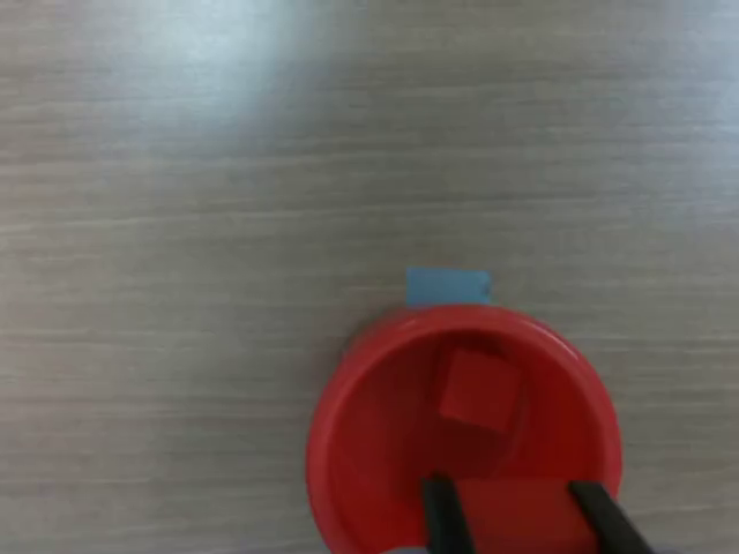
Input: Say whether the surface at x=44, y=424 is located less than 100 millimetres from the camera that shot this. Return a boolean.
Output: false
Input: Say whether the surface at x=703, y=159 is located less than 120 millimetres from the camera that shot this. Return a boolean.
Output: false
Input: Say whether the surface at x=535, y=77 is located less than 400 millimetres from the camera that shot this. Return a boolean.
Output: true
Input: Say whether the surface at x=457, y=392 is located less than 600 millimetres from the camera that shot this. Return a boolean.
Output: true
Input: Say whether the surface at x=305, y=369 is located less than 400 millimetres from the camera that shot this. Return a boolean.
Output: true
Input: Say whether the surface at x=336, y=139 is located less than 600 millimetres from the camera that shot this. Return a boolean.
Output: true
